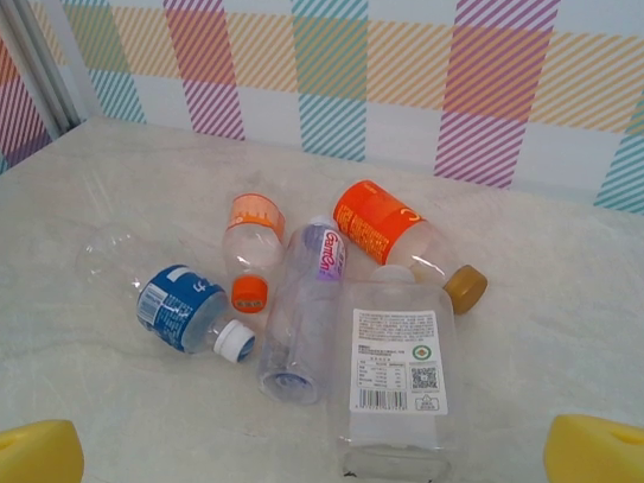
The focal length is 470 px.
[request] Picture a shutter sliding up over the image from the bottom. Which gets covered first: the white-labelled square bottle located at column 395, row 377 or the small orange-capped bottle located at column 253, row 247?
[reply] The white-labelled square bottle.
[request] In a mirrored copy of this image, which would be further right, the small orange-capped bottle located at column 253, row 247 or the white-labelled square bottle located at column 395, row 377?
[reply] The small orange-capped bottle.
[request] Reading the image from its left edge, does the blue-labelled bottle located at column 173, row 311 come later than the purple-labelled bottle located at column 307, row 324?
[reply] No.
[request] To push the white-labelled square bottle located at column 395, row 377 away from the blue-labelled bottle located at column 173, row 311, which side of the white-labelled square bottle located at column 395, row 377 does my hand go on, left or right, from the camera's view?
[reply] Left.
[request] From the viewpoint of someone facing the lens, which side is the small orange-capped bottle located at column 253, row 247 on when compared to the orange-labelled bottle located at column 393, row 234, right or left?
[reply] Right.
